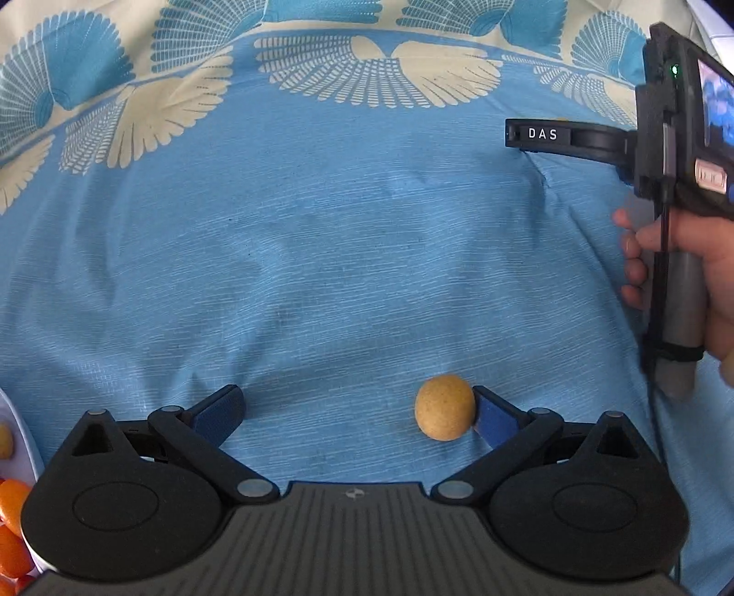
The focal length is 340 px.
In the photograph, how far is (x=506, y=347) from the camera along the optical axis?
0.511 ft

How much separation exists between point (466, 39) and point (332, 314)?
1.252ft

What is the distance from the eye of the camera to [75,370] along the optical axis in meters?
0.148

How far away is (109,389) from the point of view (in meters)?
0.144

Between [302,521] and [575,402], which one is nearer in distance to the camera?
[302,521]

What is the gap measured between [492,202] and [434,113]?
0.362ft

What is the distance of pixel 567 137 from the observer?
0.162 metres

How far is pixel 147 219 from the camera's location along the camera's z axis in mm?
201

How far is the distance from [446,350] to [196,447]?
11.7cm

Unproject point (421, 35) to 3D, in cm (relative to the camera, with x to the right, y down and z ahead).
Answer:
(7.1, -30.6, 28.9)

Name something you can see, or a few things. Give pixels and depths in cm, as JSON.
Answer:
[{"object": "tan-yellow round fruit", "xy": [444, 407], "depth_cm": 12.6}, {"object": "sky-blue bedsheet", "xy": [321, 257], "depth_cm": 18.1}]

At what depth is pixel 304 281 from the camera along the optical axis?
0.570 feet

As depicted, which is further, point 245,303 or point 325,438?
point 245,303

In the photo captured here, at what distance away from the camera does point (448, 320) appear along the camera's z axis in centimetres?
16.4

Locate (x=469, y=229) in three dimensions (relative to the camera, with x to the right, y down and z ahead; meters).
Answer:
(0.065, -0.045, 0.190)

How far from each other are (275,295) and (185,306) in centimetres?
5.2

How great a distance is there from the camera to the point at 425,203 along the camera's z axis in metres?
0.199

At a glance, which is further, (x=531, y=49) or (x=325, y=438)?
(x=531, y=49)
